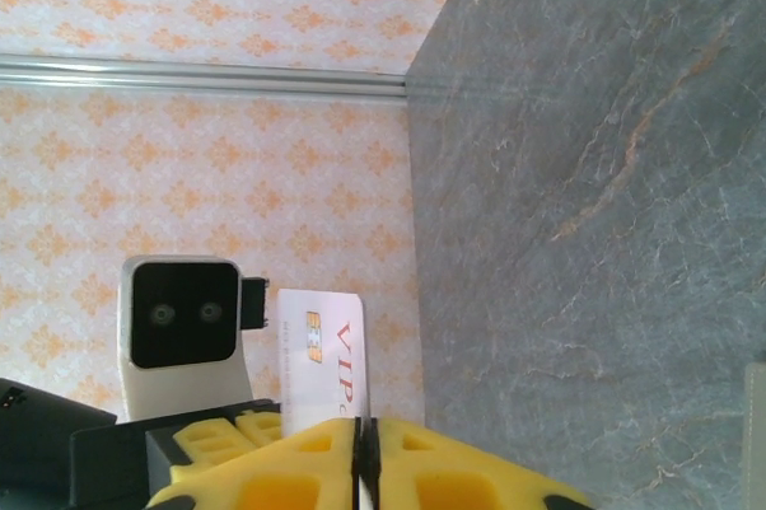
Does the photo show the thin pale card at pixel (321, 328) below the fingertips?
No.
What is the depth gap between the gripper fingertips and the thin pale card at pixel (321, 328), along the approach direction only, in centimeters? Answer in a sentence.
To be level with the thin pale card at pixel (321, 328), the gripper must still advance 2.5 centimeters.
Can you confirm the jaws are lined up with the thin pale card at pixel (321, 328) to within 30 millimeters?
Yes
